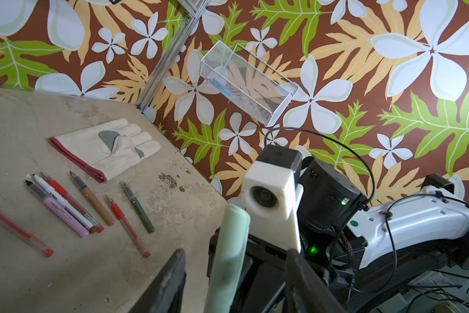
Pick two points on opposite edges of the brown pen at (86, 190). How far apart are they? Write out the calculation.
True span: about 12.5 cm
Endpoints: (70, 171), (113, 224)
Span in the image = sqrt((113 - 70)^2 + (224 - 171)^2) = 68 px
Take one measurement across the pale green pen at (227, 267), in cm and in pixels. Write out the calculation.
True span: about 1.4 cm
Endpoints: (212, 264), (241, 270)
Span in the image = sqrt((241 - 212)^2 + (270 - 264)^2) = 30 px
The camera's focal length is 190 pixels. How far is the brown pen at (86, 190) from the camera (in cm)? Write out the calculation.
Depth = focal length * true span / span in the image = 190 * 12.5 / 68 = 34.9 cm
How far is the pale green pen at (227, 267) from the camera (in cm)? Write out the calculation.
Depth = focal length * true span / span in the image = 190 * 1.4 / 30 = 8.9 cm
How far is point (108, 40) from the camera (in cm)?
54.4
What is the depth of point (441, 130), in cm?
52.9
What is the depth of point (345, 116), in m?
0.594
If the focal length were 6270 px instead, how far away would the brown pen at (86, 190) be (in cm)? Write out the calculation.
Depth = focal length * true span / span in the image = 6270 * 12.5 / 68 = 1152.6 cm
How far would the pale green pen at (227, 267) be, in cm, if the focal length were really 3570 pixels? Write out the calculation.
Depth = focal length * true span / span in the image = 3570 * 1.4 / 30 = 166.6 cm
